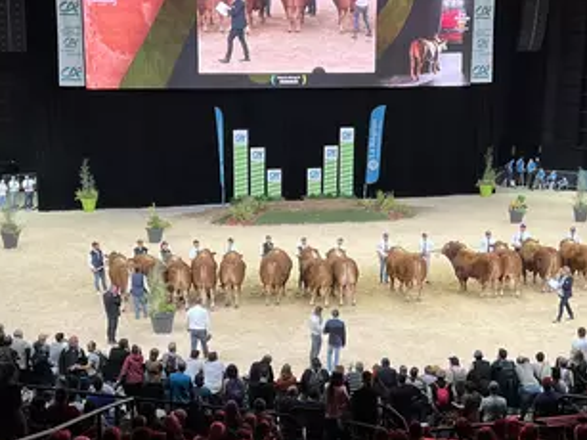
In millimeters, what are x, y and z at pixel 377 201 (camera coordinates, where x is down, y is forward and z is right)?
(-583, 35275, 2796)

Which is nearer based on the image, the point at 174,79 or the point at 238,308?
the point at 238,308

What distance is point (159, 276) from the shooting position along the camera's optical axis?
23026 millimetres

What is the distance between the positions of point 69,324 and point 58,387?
8.26 metres

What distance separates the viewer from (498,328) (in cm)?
2156

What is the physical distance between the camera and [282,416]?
14038 millimetres

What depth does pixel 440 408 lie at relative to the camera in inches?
574

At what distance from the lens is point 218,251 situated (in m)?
28.8

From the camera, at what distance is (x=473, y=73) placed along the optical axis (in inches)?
1508

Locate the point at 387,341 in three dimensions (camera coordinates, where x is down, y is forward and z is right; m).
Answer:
(2.38, 20.56, 1.83)

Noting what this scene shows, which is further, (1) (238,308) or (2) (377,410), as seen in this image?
(1) (238,308)

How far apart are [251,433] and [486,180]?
30.7 metres

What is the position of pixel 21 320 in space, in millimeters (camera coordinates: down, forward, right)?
(2074, 21698, -5590)

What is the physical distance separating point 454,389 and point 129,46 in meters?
22.1

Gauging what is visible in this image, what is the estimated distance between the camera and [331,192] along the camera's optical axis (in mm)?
39215

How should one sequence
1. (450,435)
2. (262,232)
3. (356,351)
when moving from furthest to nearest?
(262,232) > (356,351) > (450,435)

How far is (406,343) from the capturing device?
67.0 ft

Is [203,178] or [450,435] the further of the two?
[203,178]

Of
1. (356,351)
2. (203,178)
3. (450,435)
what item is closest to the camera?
(450,435)

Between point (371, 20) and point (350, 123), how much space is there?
4164mm

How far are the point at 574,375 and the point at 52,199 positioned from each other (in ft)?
79.7

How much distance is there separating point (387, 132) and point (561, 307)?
18.3 m

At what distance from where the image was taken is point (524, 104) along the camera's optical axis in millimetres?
43667
